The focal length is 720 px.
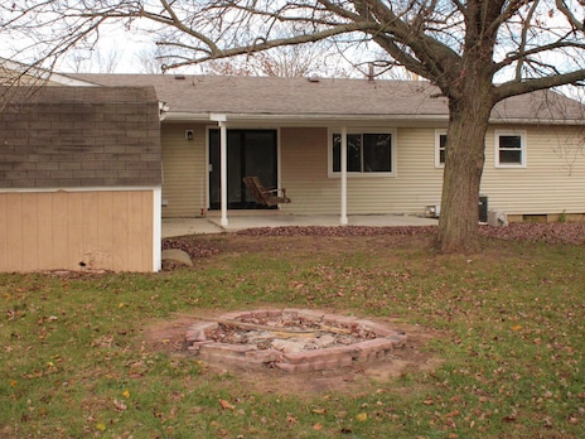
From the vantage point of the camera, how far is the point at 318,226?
15.6 m

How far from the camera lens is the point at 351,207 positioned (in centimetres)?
1848

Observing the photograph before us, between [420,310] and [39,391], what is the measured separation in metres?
4.23

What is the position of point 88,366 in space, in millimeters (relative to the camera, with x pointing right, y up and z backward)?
(-1597, -1152, -5608)

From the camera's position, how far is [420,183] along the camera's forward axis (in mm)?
18875

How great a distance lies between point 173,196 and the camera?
1750cm

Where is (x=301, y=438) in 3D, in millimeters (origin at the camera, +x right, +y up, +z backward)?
(55, -1294, -4295)

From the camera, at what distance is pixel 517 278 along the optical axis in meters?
9.71

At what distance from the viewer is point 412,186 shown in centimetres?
1884

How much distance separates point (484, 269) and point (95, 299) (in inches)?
210

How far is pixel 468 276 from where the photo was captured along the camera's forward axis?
9.75 metres

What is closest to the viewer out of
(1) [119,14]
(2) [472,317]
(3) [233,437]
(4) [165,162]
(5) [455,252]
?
(3) [233,437]

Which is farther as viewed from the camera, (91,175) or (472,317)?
(91,175)

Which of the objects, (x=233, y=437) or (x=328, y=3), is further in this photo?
(x=328, y=3)

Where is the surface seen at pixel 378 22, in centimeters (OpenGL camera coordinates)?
(126, 289, -1049)

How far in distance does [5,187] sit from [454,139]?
6.56 metres

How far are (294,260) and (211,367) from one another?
222 inches

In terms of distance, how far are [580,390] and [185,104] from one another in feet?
44.5

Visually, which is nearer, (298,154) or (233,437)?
(233,437)

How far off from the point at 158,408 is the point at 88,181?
5.69 m

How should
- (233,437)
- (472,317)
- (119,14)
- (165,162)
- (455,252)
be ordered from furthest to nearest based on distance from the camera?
(165,162)
(455,252)
(119,14)
(472,317)
(233,437)

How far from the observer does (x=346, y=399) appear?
16.1ft

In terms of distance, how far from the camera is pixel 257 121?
16.5m
